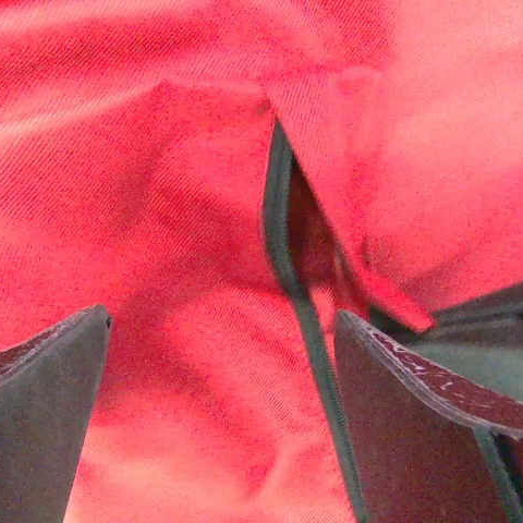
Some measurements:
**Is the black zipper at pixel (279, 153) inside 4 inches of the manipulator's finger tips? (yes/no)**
yes

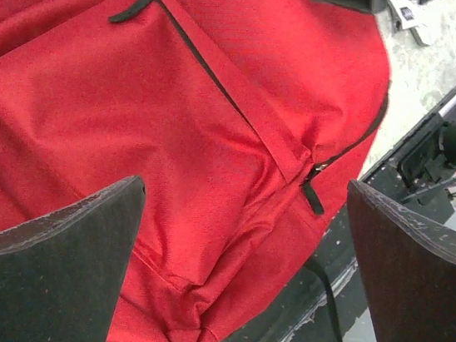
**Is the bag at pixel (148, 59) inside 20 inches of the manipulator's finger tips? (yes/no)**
yes

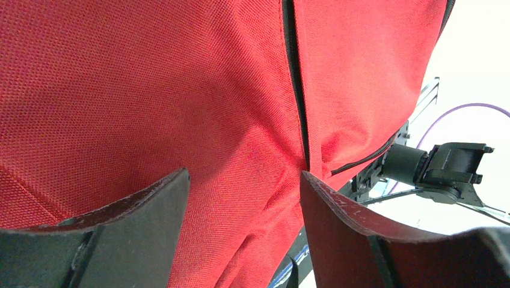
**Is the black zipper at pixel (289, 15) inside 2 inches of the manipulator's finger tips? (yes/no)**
no

